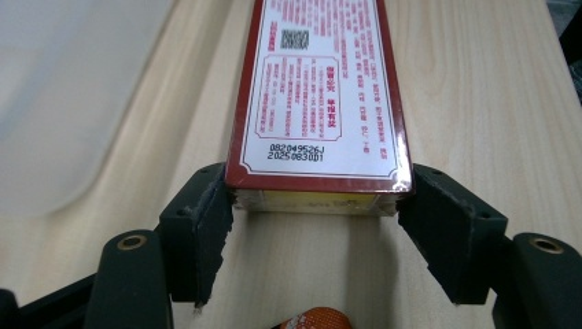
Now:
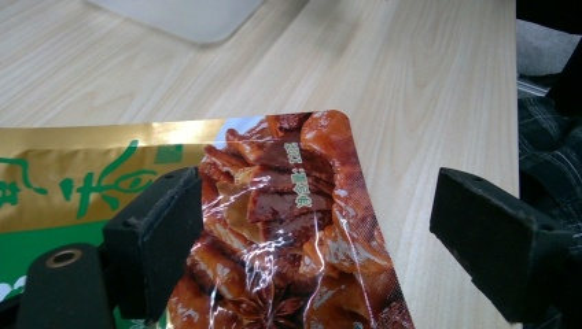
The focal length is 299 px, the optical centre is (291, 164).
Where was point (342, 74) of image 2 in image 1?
hidden
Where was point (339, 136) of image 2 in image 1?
out of view
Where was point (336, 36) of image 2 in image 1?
hidden
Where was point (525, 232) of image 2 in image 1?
on the gripper
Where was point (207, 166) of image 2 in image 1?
out of view
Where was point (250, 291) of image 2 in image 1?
out of view
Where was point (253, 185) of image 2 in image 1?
out of view
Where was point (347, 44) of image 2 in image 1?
hidden
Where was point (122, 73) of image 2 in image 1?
out of view
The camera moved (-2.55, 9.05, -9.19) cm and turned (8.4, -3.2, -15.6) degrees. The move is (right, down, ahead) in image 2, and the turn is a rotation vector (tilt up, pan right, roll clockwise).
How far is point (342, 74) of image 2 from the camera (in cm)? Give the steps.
Same point in image 1: hidden, so can't triangulate
Estimated depth ≈ 21.1 cm
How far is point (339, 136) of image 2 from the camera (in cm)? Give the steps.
Same point in image 1: out of view, so can't triangulate
Estimated depth ≈ 17.3 cm
